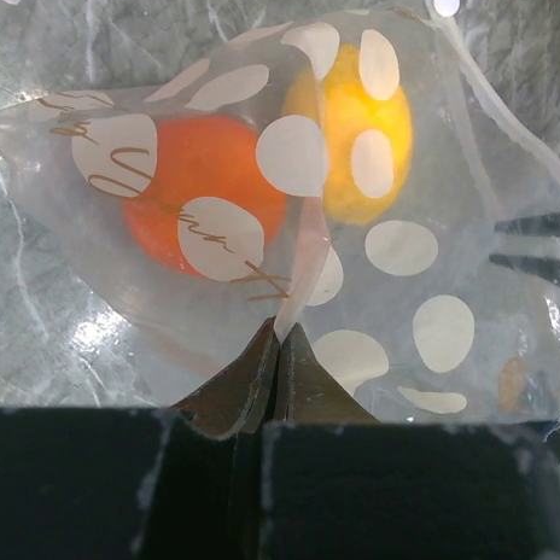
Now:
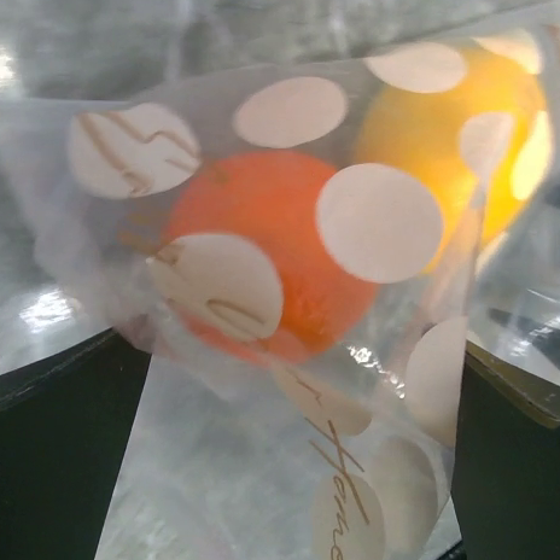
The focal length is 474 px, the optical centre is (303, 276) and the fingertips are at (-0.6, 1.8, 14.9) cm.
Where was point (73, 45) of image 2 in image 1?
[13, 58]
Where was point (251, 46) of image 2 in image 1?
[147, 42]
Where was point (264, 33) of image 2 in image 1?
[157, 31]
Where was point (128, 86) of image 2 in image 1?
[61, 83]
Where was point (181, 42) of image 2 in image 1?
[94, 47]
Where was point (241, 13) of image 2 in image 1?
[136, 19]
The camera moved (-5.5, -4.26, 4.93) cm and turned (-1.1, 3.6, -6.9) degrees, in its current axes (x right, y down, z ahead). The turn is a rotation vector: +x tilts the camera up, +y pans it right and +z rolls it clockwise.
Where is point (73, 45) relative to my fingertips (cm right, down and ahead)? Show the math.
In image 1: (13, 58)
Lens distortion: small
Corrected for the turn = (13, 58) rotated by (1.1, -3.6, 6.9) degrees = (-2, 1)
Parallax in x = -2 - 73 = -75 px
Pixels from centre = -2 - 303 = -305 px
Depth = (focal length * move right - pixels from centre * move ahead) / parallax = (474 * (-5.5) - (-305) * 4.93) / (-75) = (-2607 - (-1503.65)) / (-75) = -1103.35 / (-75) = 14.7 cm
Right of the camera = (x - centre x) * depth / focal length = (73 - 303) * 14.7 / 474 = -7.1 cm
Down from the camera = (y - centre y) * depth / focal length = (45 - 276) * 14.7 / 474 = -7.2 cm
From the fingertips = (right, down, depth) - fingertips = (-7.1, -7.2, 14.7) - (-0.6, 1.8, 14.9) = (-6.5, -9.0, -0.2) cm
Is that point where the fingertips would close? no
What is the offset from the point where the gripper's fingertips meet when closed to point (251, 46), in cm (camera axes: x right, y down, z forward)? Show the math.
In image 1: (147, 42)
Lens distortion: small
Corrected for the turn = (147, 42) rotated by (1.1, -3.6, 6.9) degrees = (143, 6)
Parallax in x = 143 - 251 = -108 px
Pixels from centre = 143 - 303 = -160 px
Depth = (focal length * move right - pixels from centre * move ahead) / parallax = (474 * (-5.5) - (-160) * 4.93) / (-108) = (-2607 - (-788.8)) / (-108) = -1818.2 / (-108) = 16.8 cm
Right of the camera = (x - centre x) * depth / focal length = (251 - 303) * 16.8 / 474 = -1.8 cm
Down from the camera = (y - centre y) * depth / focal length = (46 - 276) * 16.8 / 474 = -8.2 cm
From the fingertips = (right, down, depth) - fingertips = (-1.8, -8.2, 16.8) - (-0.6, 1.8, 14.9) = (-1.2, -10.0, 1.9) cm
Is that point where the fingertips would close? no
